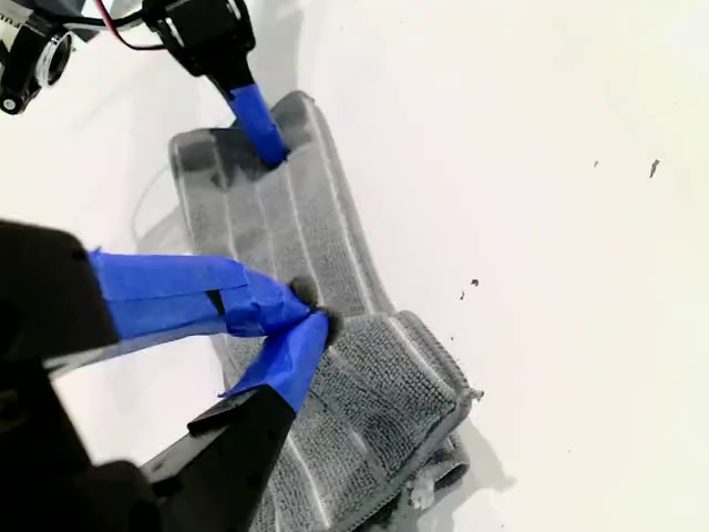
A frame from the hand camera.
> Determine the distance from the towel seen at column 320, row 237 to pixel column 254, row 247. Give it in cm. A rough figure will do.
roughly 5 centimetres
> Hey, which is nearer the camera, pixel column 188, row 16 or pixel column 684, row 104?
pixel column 684, row 104
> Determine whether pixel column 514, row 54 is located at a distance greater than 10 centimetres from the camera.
yes
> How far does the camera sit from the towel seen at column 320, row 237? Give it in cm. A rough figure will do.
roughly 26 centimetres
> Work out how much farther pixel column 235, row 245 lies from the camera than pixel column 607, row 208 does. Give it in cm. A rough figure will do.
roughly 9 centimetres
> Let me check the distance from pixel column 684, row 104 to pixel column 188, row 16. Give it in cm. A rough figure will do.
roughly 23 centimetres
